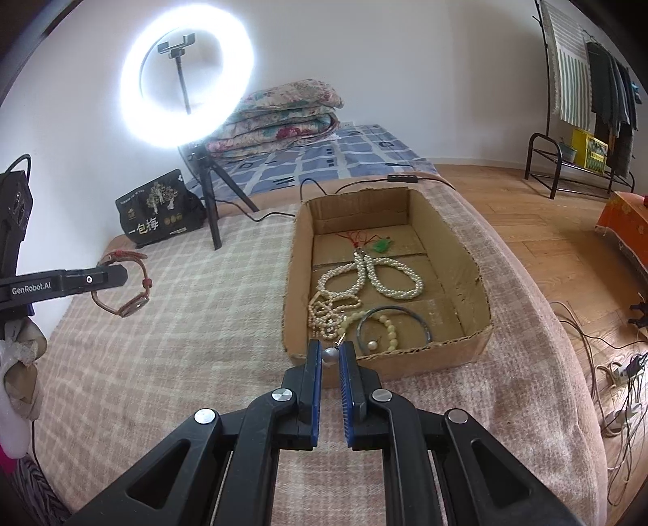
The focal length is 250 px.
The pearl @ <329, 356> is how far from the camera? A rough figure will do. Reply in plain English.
Depth: 126 millimeters.
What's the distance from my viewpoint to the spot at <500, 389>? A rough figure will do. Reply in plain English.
About 173 millimeters from the camera.
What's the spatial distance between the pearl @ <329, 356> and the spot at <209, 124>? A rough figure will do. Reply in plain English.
Around 420 millimeters.
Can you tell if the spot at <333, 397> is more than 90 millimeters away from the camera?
Yes
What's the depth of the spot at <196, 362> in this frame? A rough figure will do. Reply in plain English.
Roughly 250 millimeters from the viewpoint.
